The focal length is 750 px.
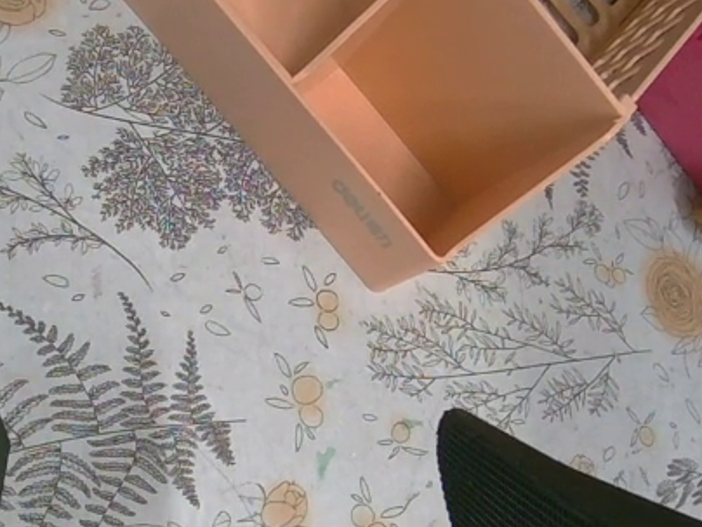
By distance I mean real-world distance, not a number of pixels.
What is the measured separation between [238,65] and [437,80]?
3.16 inches

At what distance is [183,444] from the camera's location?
0.815 feet

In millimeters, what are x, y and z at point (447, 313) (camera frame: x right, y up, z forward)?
(39, -22, 322)

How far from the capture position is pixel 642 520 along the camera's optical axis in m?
0.092

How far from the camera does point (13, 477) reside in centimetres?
21.7

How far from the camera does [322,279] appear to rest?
29.6 cm

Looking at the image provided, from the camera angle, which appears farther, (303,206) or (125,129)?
(303,206)

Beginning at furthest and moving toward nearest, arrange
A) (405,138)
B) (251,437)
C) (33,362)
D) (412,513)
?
(405,138), (412,513), (251,437), (33,362)

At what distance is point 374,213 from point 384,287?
37mm

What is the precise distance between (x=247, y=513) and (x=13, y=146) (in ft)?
0.498

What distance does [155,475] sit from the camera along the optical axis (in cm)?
24.0

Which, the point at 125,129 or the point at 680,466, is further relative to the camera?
the point at 680,466

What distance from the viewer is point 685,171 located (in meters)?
0.428

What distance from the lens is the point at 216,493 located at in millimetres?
249

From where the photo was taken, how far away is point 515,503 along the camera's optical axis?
111 mm

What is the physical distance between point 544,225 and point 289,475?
0.176m

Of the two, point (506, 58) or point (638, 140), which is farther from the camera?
point (638, 140)

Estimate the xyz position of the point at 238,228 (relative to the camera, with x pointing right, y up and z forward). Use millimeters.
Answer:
(-43, 13, 284)

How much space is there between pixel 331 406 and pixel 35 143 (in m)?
0.144

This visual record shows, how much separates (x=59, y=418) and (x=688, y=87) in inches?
13.16

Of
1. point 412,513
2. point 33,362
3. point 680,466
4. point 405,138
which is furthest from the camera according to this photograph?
point 680,466

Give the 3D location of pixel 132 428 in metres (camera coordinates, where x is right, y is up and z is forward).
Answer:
(-0.073, -0.056, 0.241)

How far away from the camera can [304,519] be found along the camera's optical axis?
0.863 feet
